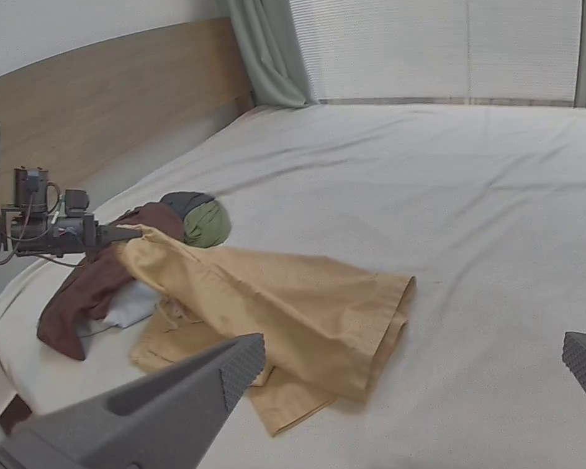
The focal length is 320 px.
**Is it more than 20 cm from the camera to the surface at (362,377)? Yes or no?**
yes

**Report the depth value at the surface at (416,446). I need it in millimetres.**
315 mm

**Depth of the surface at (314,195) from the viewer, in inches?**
31.5 in

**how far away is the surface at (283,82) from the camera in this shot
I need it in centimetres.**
143.7 cm

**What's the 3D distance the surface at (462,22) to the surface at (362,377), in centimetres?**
136.5 cm

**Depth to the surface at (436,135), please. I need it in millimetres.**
917 mm

